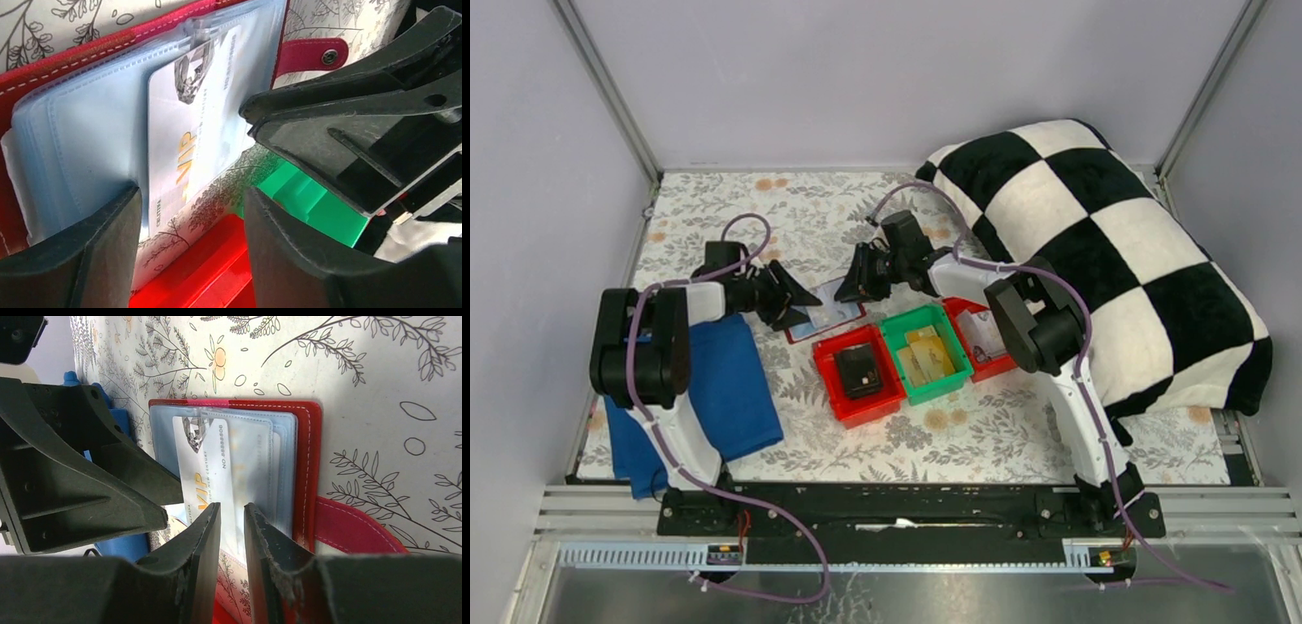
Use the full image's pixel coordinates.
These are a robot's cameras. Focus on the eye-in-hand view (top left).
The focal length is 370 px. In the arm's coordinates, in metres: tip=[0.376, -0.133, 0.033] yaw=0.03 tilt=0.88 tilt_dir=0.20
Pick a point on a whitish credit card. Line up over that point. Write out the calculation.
Whitish credit card: pixel (193, 139)
Spot straight below the gripper: (170, 174)
Offset right in the image ~ 0.015 m
Offset up in the image ~ 0.010 m
Image right, in the arm's axes = (cos(yaw), sin(yaw)) = (cos(0.03), sin(0.03)) = (1.000, 0.030)
Image up, in the arm's axes = (-sin(yaw), cos(yaw)) = (-0.030, 1.000)
Move = offset right * image right + offset up * image up = 0.015 * (1.000, 0.030) + 0.010 * (-0.030, 1.000) = (0.015, 0.010) m
New position = tip + move = (0.376, -0.133) + (0.015, 0.010) = (0.391, -0.123) m
Distance to move = sqrt(0.015**2 + 0.010**2) = 0.018 m
Lined up already (within 0.02 m)? 0.018 < 0.02, so yes
